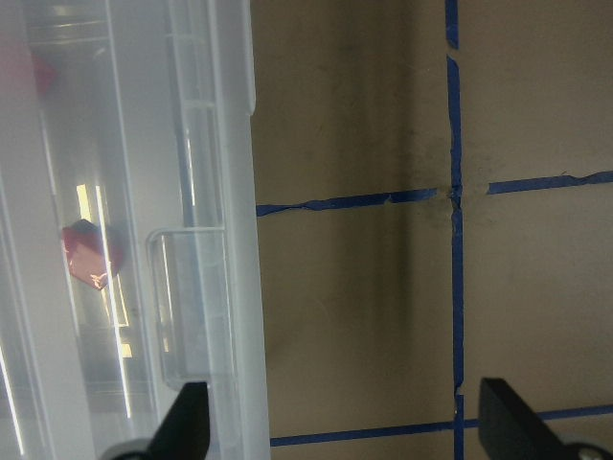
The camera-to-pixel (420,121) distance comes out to 14.9 in.
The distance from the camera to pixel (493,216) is 15.7 in.
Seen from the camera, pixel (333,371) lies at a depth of 17.0 in.
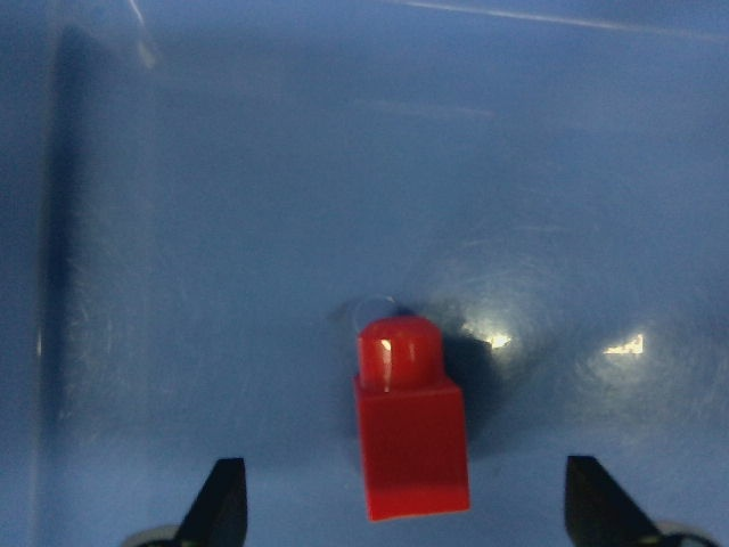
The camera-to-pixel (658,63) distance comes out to 7.4 in.
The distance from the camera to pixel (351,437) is 7.4 in.
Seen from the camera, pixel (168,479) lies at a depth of 7.2 in.
